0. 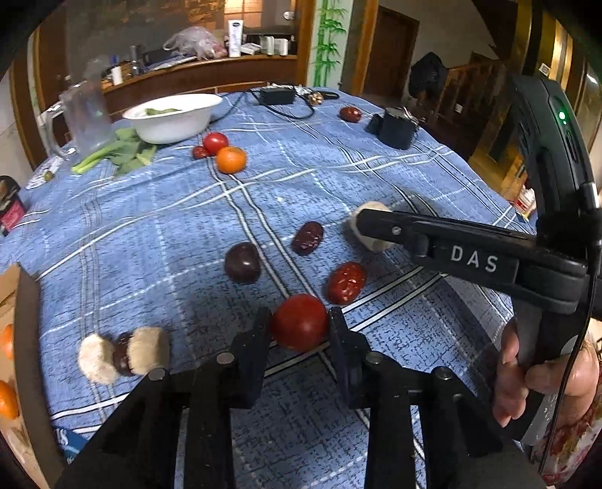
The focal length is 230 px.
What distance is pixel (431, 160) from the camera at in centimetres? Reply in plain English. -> The depth of pixel (431, 160) is 29.9 cm.
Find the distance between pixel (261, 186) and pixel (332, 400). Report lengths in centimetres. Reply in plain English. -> The 3D distance between pixel (261, 186) and pixel (332, 400) comes to 18.6 cm.
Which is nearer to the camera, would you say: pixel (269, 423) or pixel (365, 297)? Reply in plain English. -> In this photo, of pixel (269, 423) and pixel (365, 297), the one closer to the camera is pixel (269, 423).
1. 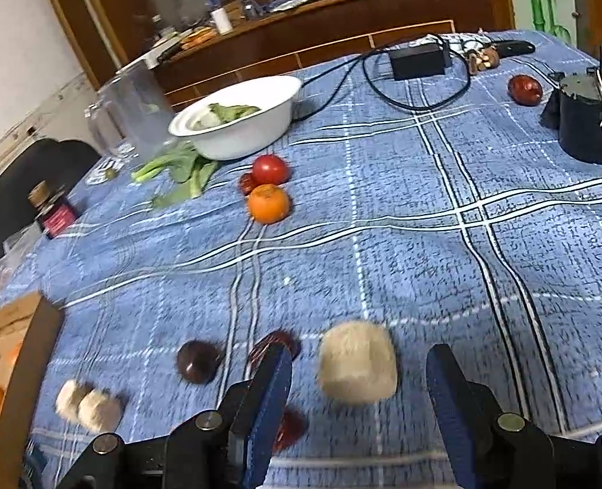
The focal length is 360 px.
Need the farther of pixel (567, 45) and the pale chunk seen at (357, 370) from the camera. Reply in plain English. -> Looking at pixel (567, 45) and the pale chunk seen at (357, 370), the one further back is pixel (567, 45).
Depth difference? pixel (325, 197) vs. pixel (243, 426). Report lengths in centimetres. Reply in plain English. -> The depth of pixel (325, 197) exceeds that of pixel (243, 426) by 20.3 cm.
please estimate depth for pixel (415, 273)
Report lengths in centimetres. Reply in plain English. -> In this image, the depth of pixel (415, 273) is roughly 19.3 cm.
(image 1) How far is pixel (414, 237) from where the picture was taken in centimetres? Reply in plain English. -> The estimated depth of pixel (414, 237) from the camera is 21.0 cm.
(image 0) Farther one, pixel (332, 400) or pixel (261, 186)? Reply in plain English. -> Given pixel (332, 400) and pixel (261, 186), the farther one from the lens is pixel (261, 186).
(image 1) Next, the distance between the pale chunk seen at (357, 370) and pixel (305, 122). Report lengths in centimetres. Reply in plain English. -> The 3D distance between the pale chunk seen at (357, 370) and pixel (305, 122) comes to 31.3 cm.
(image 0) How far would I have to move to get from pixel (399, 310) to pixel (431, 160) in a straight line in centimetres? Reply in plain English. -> The Euclidean distance from pixel (399, 310) to pixel (431, 160) measures 27.6 cm.
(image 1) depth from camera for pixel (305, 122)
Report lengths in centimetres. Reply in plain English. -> Looking through the camera, pixel (305, 122) is about 39.1 cm away.
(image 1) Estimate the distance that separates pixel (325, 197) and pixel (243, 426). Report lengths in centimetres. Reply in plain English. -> A straight line from pixel (325, 197) to pixel (243, 426) would be 22.0 cm long.
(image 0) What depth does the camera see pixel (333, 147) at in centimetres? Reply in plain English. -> Pixel (333, 147) appears at a camera distance of 27.9 cm.
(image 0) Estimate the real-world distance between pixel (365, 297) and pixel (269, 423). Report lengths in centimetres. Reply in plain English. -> The 3D distance between pixel (365, 297) and pixel (269, 423) comes to 10.1 cm.
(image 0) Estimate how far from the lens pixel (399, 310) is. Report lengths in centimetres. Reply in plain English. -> The range from the camera to pixel (399, 310) is 14.6 cm.
